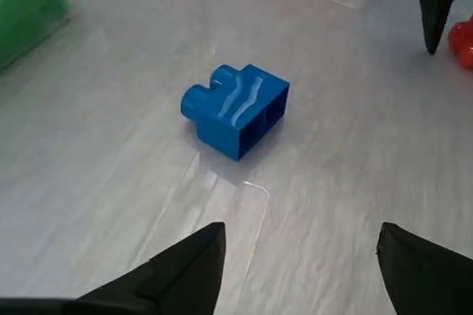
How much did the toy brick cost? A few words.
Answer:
Can't tell from the photo.
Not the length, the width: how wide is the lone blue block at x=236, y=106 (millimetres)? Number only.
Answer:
68
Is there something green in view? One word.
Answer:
Yes
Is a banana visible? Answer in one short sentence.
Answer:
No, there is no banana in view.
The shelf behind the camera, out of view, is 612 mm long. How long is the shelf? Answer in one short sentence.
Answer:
The shelf is 612 mm long.
